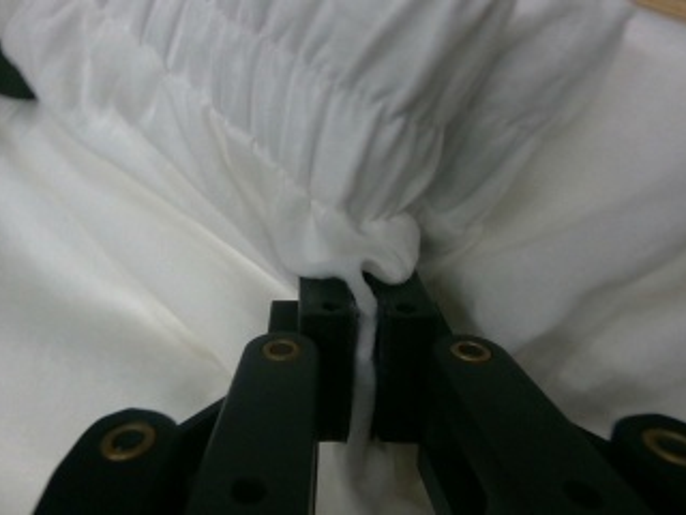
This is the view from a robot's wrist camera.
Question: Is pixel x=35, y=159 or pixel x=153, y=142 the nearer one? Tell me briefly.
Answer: Looks like pixel x=153, y=142.

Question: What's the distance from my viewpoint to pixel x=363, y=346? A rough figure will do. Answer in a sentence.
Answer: The depth is 83 millimetres.

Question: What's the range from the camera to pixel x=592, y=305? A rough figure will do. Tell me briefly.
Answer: Somewhere near 103 millimetres.

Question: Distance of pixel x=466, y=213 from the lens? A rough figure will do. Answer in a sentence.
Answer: It's about 113 millimetres away.

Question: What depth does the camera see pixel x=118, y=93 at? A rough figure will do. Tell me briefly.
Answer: Roughly 132 millimetres.

